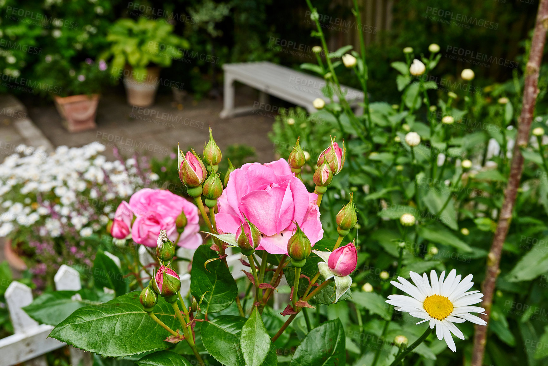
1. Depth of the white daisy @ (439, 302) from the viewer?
~435 millimetres
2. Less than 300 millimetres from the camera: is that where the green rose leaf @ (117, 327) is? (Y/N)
N
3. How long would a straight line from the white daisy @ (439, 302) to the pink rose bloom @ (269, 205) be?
~137 millimetres
